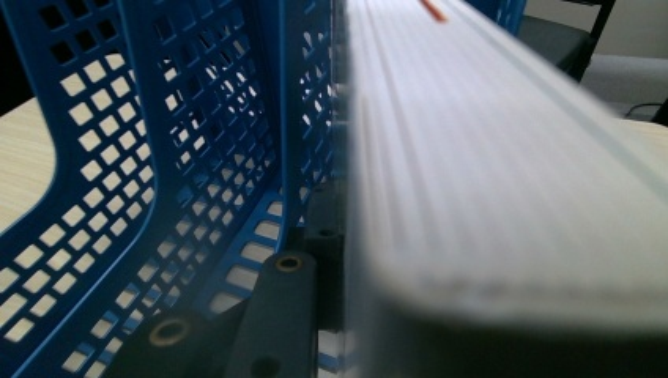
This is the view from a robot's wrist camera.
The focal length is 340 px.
Nearer to camera: point (528, 29), or point (238, 27)? Point (238, 27).
Which is nearest the camera out of point (137, 18) and point (188, 243)? Point (137, 18).
Depth of point (24, 33) from the viewer? 7.4 inches.
